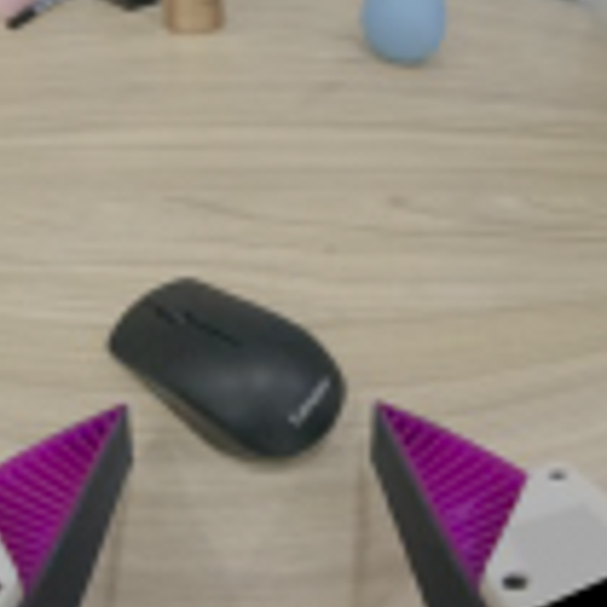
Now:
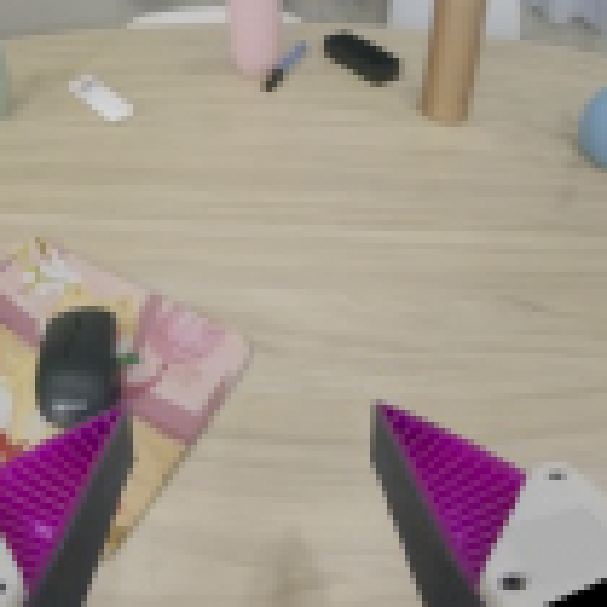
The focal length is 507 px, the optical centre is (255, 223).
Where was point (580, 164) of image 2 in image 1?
[363, 61]
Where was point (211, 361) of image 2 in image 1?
out of view
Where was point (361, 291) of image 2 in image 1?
out of view
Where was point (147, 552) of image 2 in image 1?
out of view
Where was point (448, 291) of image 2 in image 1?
[98, 193]
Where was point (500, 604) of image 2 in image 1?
on the gripper
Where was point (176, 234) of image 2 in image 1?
out of view
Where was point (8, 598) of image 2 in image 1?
on the gripper
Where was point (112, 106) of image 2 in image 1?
out of view
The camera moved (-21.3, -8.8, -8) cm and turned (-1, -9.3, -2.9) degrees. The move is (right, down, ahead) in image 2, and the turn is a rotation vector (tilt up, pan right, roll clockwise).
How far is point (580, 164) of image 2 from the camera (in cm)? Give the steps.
Match in image 1: (363, 61)
Lens distortion: too large to triangulate
Depth by eye ≈ 53.9 cm
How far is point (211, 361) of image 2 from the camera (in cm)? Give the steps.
Match in image 1: out of view, so can't triangulate
Depth by eye ≈ 36.7 cm
